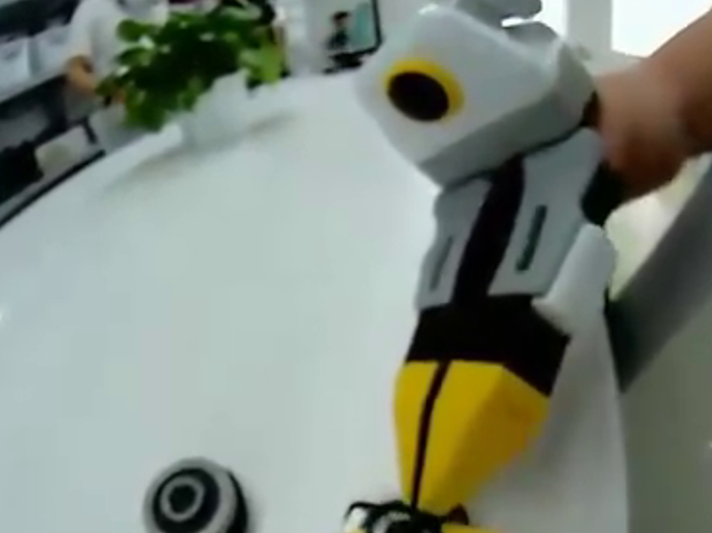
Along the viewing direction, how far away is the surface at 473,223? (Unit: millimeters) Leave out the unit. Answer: 153
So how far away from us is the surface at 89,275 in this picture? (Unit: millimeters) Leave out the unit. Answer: 362
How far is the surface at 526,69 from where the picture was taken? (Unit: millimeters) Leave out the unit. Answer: 110
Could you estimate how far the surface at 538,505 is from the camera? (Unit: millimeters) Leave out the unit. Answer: 124
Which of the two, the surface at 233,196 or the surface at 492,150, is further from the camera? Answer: surface at 233,196
